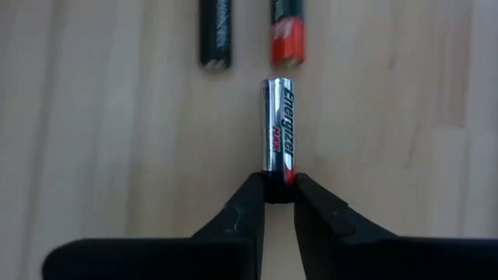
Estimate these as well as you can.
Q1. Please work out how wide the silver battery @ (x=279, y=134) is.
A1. 1.1 centimetres

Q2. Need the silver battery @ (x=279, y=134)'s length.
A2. 3.4 centimetres

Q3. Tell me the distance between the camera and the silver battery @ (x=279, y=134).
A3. 9.0 centimetres

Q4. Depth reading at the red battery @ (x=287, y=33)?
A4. 9.1 centimetres

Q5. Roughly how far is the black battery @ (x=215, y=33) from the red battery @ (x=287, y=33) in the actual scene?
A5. 2.6 centimetres

